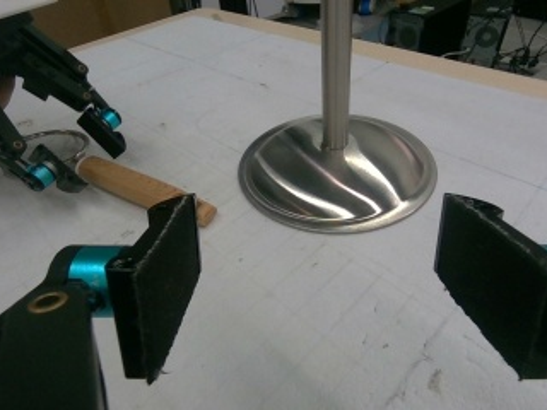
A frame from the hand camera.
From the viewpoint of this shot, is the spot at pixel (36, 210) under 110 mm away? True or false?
false
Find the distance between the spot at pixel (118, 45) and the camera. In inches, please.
~22.5 in
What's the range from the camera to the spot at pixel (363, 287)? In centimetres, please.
~19.8 cm
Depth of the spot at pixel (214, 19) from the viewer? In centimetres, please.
~62.7 cm
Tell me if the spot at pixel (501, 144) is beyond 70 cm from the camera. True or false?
false
